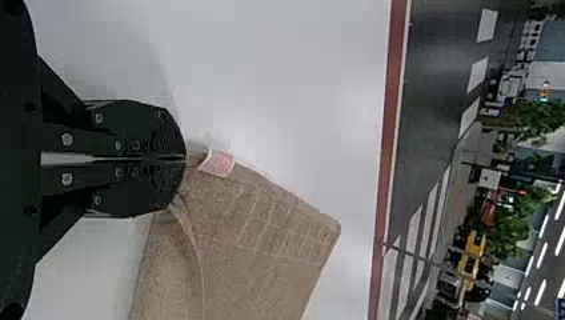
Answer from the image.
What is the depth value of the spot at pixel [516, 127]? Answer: 274.6 inches
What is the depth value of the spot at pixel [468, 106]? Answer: 240.0 inches
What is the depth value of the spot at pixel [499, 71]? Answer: 344.5 inches
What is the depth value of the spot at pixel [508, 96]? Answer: 294.4 inches
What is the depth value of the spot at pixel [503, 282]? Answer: 558.2 inches
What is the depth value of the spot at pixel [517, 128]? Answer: 273.8 inches
